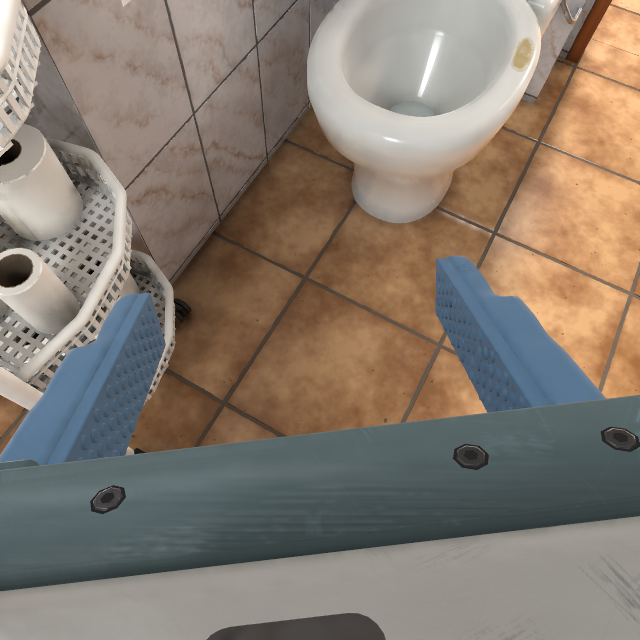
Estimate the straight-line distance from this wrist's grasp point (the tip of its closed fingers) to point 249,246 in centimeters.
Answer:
101.8

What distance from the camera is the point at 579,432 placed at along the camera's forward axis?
0.07 m

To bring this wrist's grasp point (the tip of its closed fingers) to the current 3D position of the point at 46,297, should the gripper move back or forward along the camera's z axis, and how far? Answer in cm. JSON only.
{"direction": "forward", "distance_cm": 40.8}

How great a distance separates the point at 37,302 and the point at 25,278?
53 mm

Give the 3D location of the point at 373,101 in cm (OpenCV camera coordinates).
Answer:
(10.7, -43.6, 101.6)

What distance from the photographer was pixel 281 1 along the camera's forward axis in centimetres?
98.2

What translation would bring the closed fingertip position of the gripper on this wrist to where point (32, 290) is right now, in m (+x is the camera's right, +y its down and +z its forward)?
(-0.302, -0.026, 0.384)

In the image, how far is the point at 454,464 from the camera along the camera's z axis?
0.07 m

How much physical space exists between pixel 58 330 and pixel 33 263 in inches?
4.13

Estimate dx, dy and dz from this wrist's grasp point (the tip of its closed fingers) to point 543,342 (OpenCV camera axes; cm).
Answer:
(5.7, 1.1, -5.0)

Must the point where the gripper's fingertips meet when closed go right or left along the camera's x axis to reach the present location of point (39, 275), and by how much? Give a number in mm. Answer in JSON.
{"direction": "left", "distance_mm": 295}

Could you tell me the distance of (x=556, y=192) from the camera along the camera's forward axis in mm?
1249

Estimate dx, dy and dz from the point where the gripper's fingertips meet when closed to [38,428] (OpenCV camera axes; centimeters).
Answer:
(-5.1, 2.8, -5.9)

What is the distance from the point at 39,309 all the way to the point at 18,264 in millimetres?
55

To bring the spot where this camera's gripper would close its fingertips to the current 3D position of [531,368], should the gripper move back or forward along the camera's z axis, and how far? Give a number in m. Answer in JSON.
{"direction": "back", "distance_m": 0.059}

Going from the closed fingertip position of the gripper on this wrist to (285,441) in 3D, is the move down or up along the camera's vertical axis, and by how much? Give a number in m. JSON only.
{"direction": "down", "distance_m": 0.024}

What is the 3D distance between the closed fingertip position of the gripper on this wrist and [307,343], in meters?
0.90

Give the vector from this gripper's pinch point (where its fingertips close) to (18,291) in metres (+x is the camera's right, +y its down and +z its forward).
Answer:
(-0.311, -0.025, 0.375)

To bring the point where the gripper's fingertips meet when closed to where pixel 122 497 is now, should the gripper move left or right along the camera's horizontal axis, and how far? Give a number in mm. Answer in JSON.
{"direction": "left", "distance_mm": 20}

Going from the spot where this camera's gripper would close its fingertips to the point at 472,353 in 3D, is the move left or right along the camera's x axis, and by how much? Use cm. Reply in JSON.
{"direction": "right", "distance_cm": 4.6}
